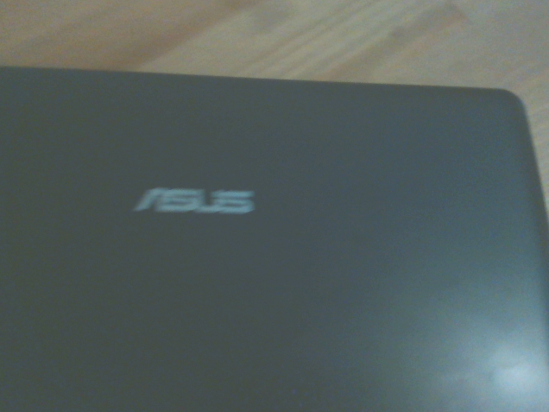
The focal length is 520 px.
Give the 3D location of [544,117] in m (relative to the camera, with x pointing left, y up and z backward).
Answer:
(-0.125, 0.041, -0.245)

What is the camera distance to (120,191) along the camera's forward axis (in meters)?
0.204

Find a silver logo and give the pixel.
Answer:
(194, 201)

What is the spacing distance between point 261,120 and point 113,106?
0.060 metres

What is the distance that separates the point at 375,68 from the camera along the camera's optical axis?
0.241m

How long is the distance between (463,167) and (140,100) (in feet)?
0.447

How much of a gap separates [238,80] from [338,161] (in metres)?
0.055

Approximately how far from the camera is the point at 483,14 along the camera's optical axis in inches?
9.98

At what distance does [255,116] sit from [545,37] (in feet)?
0.486

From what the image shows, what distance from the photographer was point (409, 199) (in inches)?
8.42

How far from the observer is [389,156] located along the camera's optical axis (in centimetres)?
21.8

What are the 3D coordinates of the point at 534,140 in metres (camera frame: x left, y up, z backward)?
(-0.119, 0.030, -0.242)

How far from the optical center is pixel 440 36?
248 millimetres

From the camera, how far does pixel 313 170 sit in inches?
8.40

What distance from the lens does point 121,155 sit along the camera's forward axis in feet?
0.681

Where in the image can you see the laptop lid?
(283,283)
